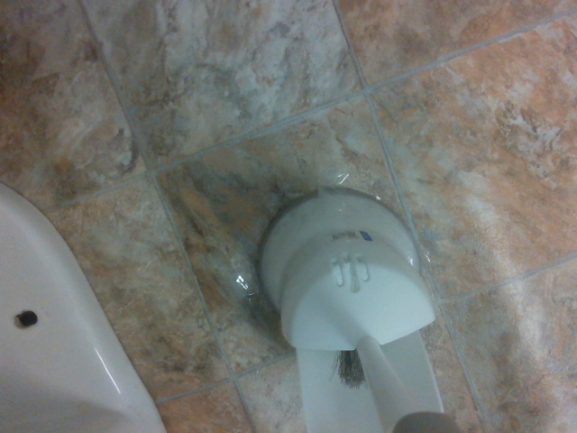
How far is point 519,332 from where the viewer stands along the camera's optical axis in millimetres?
479

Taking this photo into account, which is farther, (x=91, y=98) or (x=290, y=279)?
(x=91, y=98)

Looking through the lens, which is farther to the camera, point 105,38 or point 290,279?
point 105,38

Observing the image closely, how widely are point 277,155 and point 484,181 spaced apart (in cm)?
17.5

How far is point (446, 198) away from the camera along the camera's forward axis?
463 millimetres

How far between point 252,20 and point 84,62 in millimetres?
141

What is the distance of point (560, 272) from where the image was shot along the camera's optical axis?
1.550 feet

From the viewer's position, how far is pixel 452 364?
1.596 feet

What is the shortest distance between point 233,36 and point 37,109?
0.565ft

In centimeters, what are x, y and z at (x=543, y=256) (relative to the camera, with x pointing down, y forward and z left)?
(3.9, 47.0, -21.5)

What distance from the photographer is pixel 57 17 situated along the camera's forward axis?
0.44 meters

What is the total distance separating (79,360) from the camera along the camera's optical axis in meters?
0.47

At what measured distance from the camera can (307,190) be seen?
0.47 metres

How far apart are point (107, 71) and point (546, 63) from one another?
0.36 metres

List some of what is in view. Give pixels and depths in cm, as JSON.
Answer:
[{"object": "holder", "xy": [346, 279], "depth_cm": 31.1}]

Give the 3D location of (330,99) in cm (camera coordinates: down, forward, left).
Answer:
(-9.2, 45.2, -3.3)

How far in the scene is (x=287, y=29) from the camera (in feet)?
1.45
